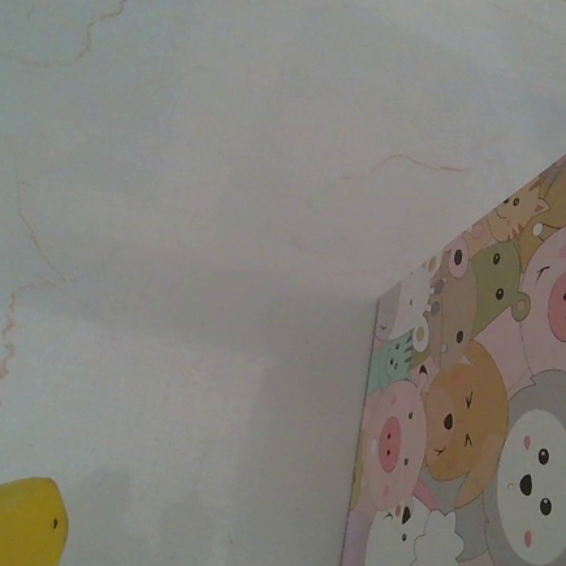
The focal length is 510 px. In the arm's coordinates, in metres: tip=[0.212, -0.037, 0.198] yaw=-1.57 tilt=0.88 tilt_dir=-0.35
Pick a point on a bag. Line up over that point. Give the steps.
Bag: at (518, 390)
Spot straight below the gripper: (176, 503)
Gap right in the image ≈ 0.093 m
Gap up in the image ≈ 0.036 m
Image right, in the arm's axes = (cos(yaw), sin(yaw)) = (cos(-1.57), sin(-1.57)) = (0.001, -1.000)
Image up, in the arm's axes = (-sin(yaw), cos(yaw)) = (1.000, 0.001)
Move = gap right × image right + gap up × image up = 0.093 × (0.001, -1.000) + 0.036 × (1.000, 0.001) = (0.036, -0.093) m
Target = tip + move = (0.212, -0.037) + (0.036, -0.093) = (0.248, -0.130) m
Distance to move = √(0.036² + (-0.093)²) = 0.100 m
Lined up before moving (within 0.02 m)? 0.100 ≥ 0.02, so no
